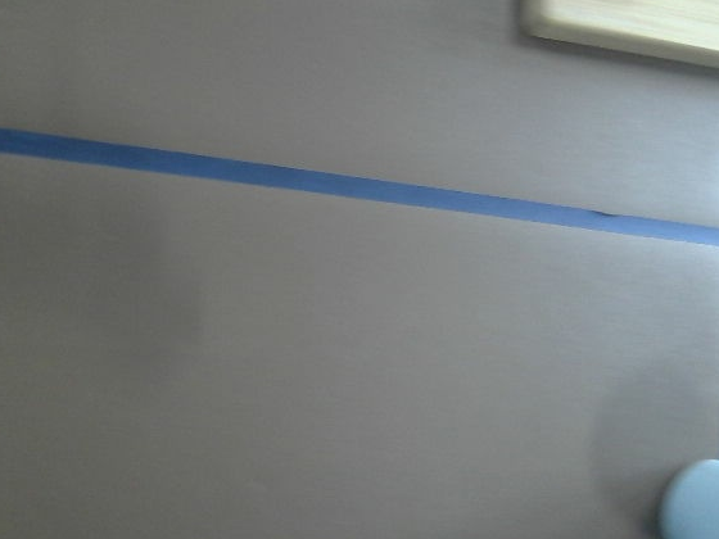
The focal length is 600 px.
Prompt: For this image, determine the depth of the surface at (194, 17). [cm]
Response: around 25.6 centimeters

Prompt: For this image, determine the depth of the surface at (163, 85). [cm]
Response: around 25.1 centimeters

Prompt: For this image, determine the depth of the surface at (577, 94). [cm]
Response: around 31.0 centimeters

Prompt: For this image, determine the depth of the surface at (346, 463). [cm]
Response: around 27.0 centimeters

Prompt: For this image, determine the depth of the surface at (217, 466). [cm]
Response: around 25.3 centimeters

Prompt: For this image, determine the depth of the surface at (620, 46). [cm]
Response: around 31.1 centimeters

